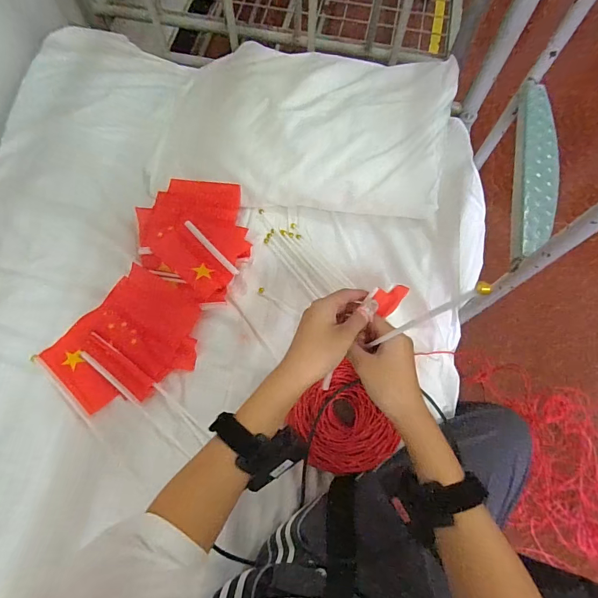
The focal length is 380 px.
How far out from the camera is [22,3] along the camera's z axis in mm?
796

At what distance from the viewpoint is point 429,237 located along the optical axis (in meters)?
0.623

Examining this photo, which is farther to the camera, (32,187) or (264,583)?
(32,187)

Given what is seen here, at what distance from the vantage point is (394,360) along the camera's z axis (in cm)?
38.1

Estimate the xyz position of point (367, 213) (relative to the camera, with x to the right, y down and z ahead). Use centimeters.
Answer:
(11.3, -14.1, 63.5)

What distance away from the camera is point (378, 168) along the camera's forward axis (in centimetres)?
61.3

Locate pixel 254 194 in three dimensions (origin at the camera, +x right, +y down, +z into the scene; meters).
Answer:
(-0.075, -0.176, 0.649)

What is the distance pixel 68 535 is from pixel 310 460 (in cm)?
34.5

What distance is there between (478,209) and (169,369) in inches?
22.11

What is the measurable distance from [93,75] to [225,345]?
642 mm

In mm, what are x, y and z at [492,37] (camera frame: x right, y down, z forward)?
(340, -461, 676)

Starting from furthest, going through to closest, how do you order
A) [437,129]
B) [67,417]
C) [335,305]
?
1. [437,129]
2. [67,417]
3. [335,305]

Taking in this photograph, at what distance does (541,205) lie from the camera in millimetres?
458

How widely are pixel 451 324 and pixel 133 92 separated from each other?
0.759 m

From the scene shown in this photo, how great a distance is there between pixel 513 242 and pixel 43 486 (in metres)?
0.706

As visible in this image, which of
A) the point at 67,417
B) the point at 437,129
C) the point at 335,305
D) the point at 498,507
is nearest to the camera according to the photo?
the point at 335,305

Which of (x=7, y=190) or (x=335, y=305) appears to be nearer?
(x=335, y=305)

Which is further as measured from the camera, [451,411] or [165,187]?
[165,187]

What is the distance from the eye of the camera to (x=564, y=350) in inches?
41.36

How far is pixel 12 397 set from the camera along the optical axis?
57.8 cm

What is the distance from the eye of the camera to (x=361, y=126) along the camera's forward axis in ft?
2.082

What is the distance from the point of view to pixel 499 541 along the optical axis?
31.4cm

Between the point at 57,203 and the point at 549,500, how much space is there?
3.861 feet
